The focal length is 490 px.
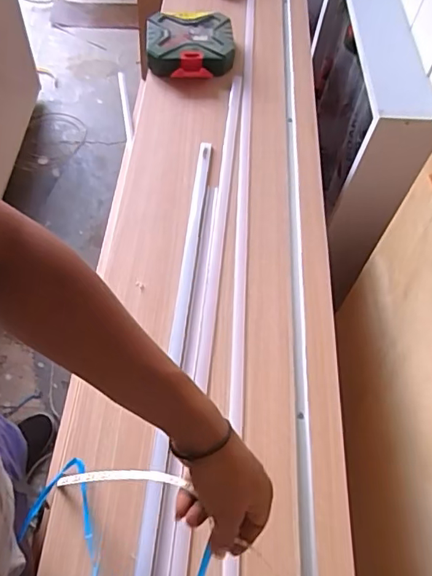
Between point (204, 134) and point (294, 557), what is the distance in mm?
635

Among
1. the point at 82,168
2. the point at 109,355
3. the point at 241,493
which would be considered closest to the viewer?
the point at 109,355

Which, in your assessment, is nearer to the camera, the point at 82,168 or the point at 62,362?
the point at 62,362

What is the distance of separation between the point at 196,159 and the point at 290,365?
391 millimetres

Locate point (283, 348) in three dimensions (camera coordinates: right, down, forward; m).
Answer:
(0.082, 0.074, 0.640)

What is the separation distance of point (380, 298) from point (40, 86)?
5.377 ft

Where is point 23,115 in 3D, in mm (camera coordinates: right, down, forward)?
(-827, -738, 1969)

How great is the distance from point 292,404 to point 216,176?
1.263 feet

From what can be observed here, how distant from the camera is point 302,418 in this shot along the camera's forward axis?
2.038ft

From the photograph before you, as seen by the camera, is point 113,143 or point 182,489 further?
point 113,143

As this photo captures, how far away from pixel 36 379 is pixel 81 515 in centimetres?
87.8

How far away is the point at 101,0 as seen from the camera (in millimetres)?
2110

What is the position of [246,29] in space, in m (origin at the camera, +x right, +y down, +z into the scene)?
(0.063, -0.570, 1.045)

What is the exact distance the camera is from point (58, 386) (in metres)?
1.328

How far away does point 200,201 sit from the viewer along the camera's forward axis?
75.8 cm

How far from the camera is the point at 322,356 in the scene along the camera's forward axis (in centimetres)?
68.4

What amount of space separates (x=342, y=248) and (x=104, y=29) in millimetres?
1610

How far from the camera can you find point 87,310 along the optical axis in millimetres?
362

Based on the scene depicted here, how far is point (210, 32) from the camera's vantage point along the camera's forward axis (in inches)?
35.58

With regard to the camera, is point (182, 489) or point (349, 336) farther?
point (349, 336)

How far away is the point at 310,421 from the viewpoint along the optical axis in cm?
62.7

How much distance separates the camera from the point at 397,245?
2.334 ft

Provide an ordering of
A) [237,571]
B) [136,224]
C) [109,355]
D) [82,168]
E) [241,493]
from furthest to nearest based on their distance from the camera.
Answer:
1. [82,168]
2. [136,224]
3. [237,571]
4. [241,493]
5. [109,355]
